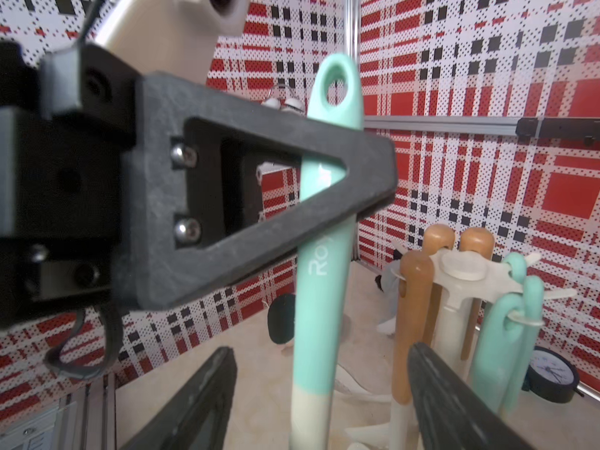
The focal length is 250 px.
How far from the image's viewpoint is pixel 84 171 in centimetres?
7.4

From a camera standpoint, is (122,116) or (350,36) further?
(350,36)

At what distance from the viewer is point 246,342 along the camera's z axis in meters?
0.65

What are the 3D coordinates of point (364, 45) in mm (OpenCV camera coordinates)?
(179, -459, 673)

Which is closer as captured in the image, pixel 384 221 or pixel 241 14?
pixel 241 14

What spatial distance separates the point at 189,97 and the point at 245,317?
768 mm

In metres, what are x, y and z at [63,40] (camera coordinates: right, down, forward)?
(-0.367, -0.269, 0.420)

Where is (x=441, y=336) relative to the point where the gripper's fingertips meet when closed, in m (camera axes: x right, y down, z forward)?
(0.083, 0.017, 0.061)

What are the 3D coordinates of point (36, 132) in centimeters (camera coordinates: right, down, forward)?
(-6.3, -2.1, 6.5)

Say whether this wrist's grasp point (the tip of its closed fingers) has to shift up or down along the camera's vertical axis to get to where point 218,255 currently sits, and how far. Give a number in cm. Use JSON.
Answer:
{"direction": "up", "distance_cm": 4.1}

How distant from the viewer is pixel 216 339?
66.0 cm

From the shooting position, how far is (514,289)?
5.40 inches

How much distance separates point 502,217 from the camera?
52.0 cm

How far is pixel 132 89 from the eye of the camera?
80 mm

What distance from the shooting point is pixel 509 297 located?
0.12 m

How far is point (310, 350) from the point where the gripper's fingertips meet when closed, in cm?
0.7

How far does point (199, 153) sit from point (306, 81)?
0.67 m

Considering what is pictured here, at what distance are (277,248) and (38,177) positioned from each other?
60 mm

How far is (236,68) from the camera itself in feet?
1.84

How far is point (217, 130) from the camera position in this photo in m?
0.09

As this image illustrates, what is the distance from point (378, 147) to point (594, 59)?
1.781ft

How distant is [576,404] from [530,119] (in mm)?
495

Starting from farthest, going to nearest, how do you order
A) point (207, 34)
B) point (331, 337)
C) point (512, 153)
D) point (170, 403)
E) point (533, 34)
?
point (512, 153)
point (533, 34)
point (207, 34)
point (331, 337)
point (170, 403)

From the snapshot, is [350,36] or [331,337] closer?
[331,337]

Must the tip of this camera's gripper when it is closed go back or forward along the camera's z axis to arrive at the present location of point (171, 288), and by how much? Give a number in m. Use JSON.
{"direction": "back", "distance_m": 0.018}

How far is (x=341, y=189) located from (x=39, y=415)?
782 mm

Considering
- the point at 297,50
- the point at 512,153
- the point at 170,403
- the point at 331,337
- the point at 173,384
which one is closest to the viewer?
the point at 170,403
